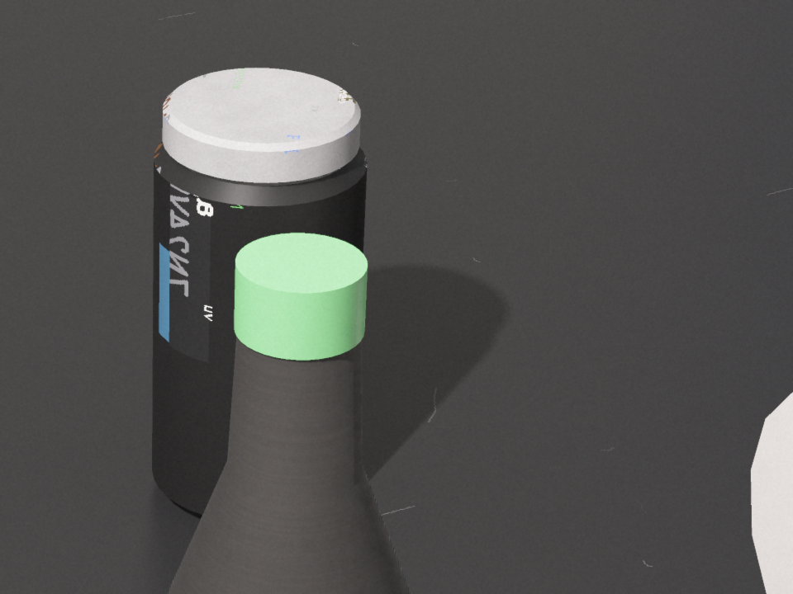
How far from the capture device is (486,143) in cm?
126.0

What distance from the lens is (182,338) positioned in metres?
0.939

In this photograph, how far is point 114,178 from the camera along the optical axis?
1.211 meters

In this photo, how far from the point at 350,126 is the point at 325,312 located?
0.293m

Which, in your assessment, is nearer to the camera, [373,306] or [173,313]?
[173,313]

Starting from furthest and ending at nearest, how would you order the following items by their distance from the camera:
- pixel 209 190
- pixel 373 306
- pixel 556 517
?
pixel 373 306 → pixel 556 517 → pixel 209 190

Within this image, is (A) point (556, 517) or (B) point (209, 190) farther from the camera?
(A) point (556, 517)

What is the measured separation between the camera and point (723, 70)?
134.7cm

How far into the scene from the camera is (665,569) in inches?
37.75

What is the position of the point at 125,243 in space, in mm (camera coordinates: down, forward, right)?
(-22, 1157, -111)

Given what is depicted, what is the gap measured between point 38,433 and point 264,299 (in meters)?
0.404

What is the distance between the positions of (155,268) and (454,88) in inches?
15.49

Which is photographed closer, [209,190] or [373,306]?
[209,190]

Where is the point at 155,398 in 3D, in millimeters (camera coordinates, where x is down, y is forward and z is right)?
(35, 968, -82)

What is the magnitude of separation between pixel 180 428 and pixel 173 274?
57 millimetres

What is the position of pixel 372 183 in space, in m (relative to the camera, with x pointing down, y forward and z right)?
(-0.049, 1.219, -0.010)

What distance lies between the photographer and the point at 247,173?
90.5cm

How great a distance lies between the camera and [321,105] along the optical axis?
3.052ft

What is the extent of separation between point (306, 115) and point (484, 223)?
27.6 cm

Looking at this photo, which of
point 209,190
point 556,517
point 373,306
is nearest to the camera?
point 209,190

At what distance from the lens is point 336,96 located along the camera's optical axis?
3.076 feet

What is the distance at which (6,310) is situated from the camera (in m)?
1.102

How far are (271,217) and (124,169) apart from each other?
0.322 m
